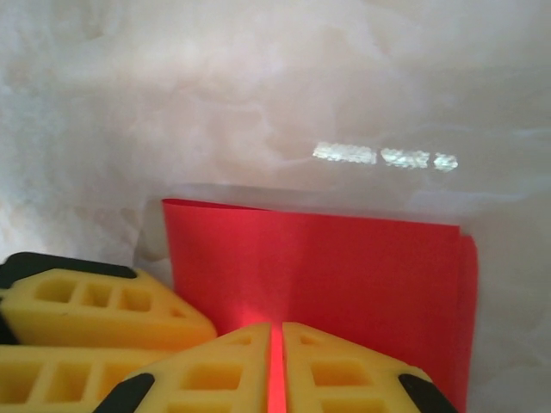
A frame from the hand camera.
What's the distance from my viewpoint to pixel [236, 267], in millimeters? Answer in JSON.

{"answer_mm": 105}

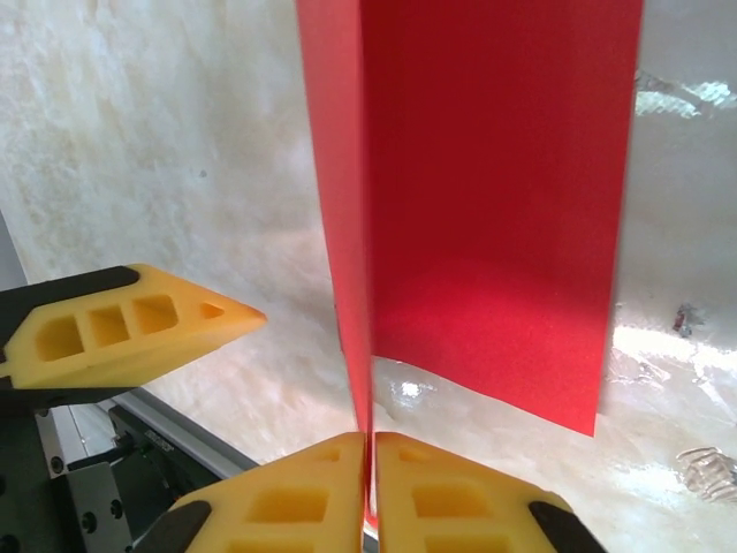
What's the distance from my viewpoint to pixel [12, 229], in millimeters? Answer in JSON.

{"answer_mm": 482}

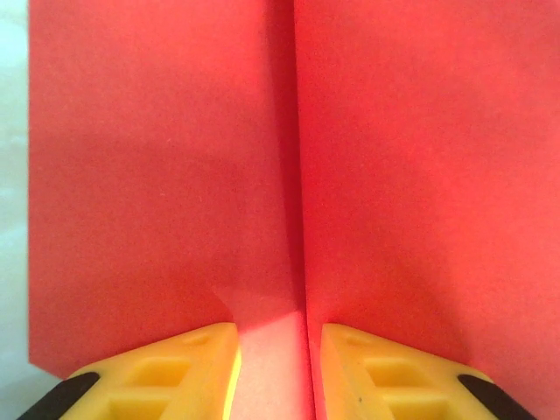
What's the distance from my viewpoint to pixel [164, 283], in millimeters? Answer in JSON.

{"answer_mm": 72}

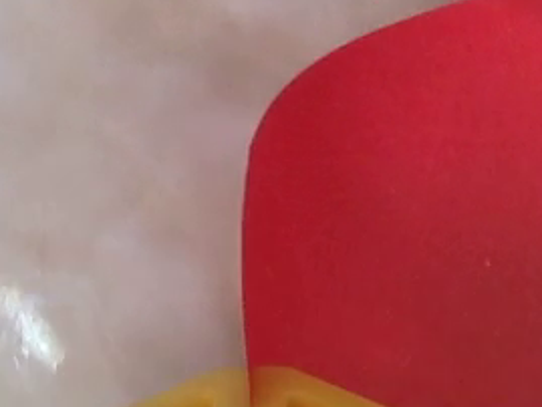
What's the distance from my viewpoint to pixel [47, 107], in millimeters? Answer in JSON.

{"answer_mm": 127}

